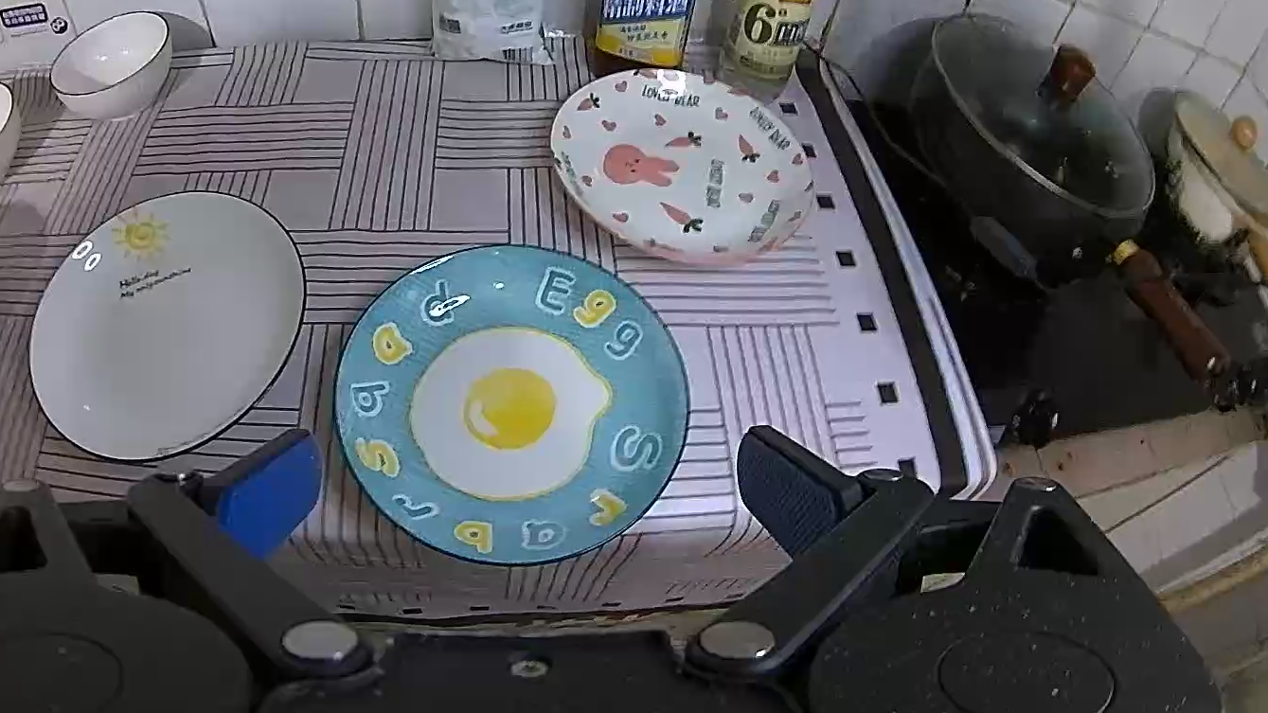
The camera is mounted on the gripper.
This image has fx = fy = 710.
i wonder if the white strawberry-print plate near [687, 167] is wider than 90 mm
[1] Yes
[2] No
[1]
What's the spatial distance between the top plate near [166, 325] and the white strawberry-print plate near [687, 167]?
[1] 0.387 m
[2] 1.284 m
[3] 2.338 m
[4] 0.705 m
[1]
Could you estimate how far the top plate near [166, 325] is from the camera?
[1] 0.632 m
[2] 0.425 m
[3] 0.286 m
[2]
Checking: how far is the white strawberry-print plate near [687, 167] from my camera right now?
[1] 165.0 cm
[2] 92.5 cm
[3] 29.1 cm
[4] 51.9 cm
[4]
